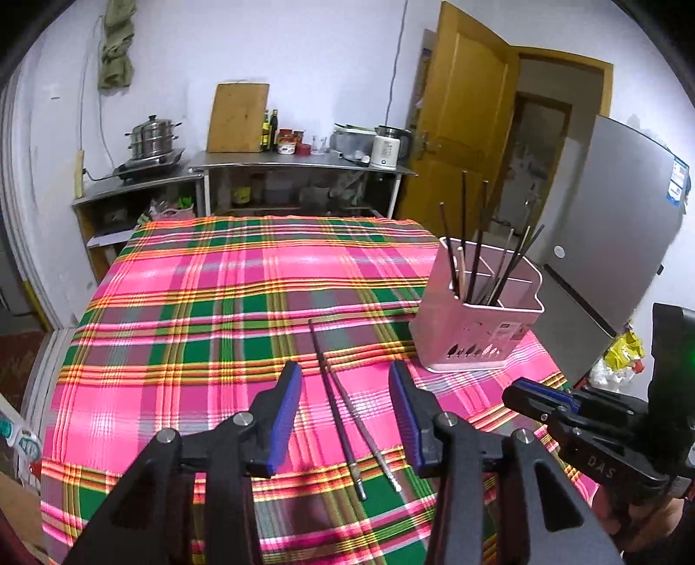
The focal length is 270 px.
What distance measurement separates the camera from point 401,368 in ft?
0.362

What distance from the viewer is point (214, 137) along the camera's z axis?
1204 mm

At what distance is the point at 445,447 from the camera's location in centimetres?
6.9

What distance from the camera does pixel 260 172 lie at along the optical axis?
1382 millimetres

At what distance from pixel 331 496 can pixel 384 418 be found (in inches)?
3.94

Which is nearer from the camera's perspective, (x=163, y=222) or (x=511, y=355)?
(x=511, y=355)

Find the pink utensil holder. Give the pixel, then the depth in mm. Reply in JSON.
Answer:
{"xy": [478, 330], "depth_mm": 280}

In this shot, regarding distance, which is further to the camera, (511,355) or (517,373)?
(511,355)

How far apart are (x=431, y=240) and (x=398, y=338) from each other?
1.254 ft

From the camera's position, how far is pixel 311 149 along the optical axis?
143.2 centimetres

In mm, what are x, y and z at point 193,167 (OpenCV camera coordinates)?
(-677, -593, 970)

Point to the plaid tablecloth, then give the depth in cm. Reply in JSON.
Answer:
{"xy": [196, 304], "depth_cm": 34.1}

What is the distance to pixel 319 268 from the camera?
0.449 m

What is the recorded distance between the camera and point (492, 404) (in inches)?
11.00

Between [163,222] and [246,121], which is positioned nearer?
[163,222]

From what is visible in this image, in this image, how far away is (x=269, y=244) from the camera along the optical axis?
0.501 meters

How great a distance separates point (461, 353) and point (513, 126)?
3546mm

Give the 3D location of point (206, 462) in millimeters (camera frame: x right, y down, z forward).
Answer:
(-42, 50, 63)
